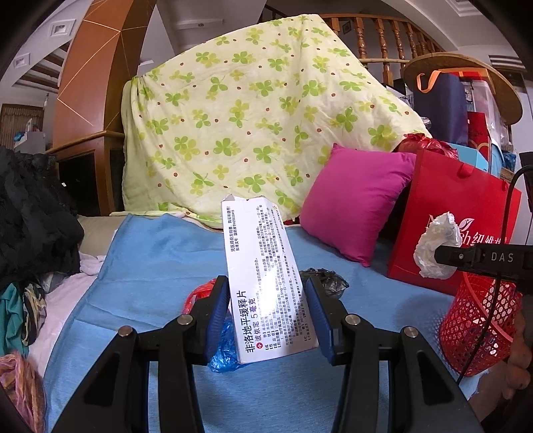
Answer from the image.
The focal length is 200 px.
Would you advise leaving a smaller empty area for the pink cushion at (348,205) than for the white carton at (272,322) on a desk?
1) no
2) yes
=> 1
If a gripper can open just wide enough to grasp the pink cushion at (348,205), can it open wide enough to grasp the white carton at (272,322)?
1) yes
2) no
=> 1
